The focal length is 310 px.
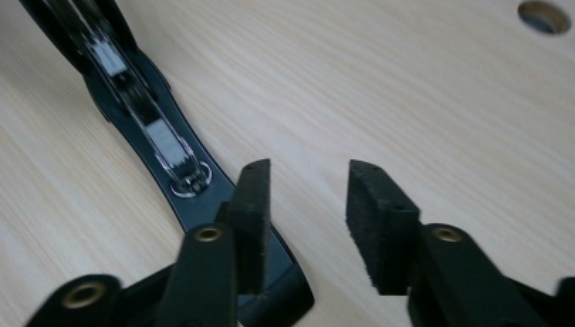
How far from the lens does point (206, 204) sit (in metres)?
0.20

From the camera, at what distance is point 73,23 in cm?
20.4

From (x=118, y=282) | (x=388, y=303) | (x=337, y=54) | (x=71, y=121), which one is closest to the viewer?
(x=118, y=282)

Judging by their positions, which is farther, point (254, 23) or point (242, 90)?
point (254, 23)

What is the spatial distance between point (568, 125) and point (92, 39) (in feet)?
1.20

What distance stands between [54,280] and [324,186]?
0.18 meters

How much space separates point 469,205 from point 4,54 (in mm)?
389

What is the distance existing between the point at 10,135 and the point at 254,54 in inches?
7.77

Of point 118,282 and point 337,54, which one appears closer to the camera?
point 118,282

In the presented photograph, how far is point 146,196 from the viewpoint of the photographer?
0.21m

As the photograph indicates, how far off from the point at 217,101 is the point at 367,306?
0.18 metres

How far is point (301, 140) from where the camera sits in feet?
0.77

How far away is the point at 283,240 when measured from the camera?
19.0cm

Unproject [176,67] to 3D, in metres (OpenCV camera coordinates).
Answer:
(-0.093, -0.081, 0.258)

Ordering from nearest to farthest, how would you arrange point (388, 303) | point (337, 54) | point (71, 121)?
point (388, 303), point (71, 121), point (337, 54)

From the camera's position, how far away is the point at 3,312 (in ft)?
0.59

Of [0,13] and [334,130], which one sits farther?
[0,13]

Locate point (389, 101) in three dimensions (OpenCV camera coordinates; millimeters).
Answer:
(83, -50, 253)

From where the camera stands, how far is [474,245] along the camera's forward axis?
2.65 inches

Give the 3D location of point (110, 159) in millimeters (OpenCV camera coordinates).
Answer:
(-129, -3, 221)

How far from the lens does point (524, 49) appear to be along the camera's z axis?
283 mm

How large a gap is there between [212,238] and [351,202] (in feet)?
0.15

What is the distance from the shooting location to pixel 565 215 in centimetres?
21.9
